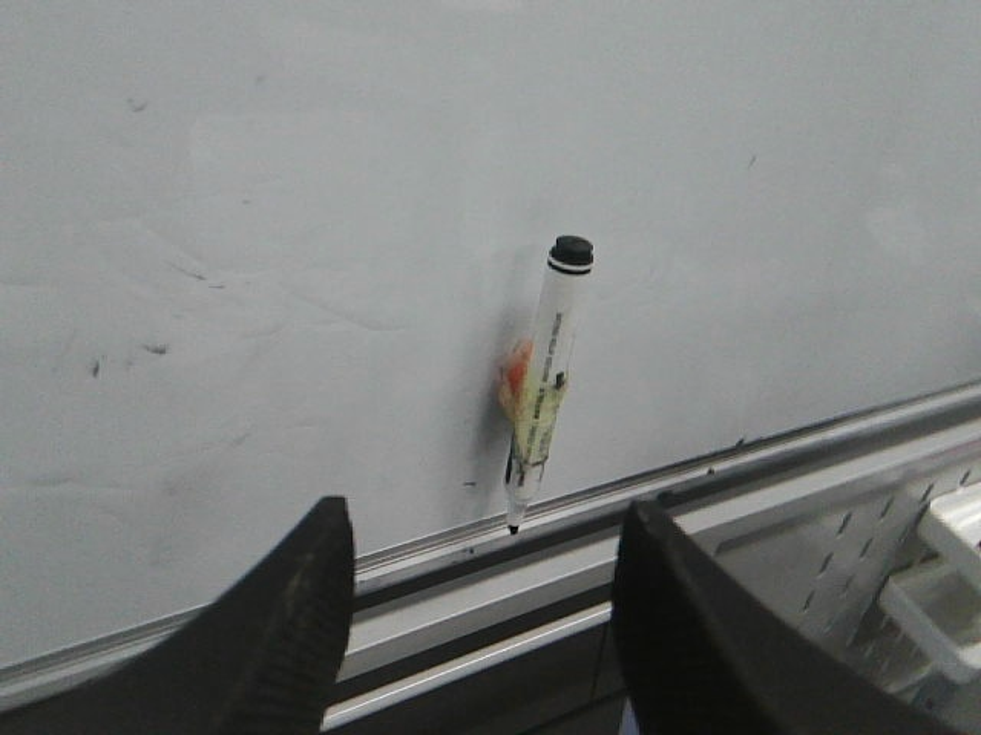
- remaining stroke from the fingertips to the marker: 15.3 centimeters
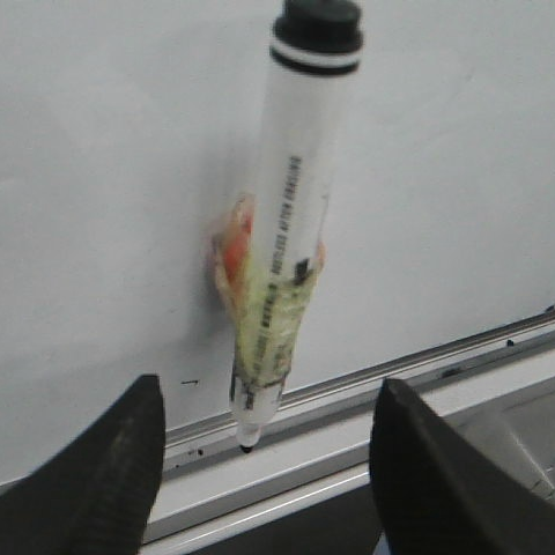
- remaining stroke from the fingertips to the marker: 1.8 centimeters
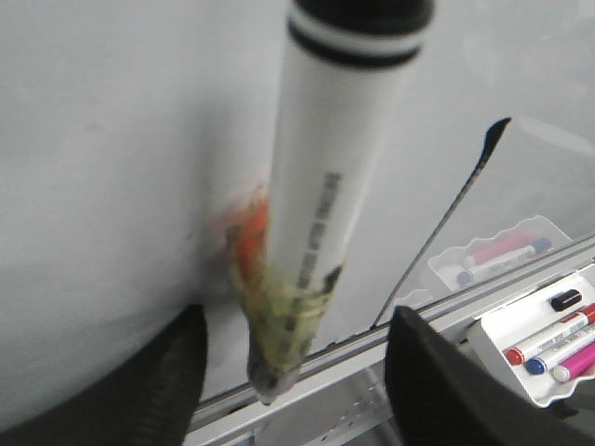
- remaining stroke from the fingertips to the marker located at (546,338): 27.7 centimeters
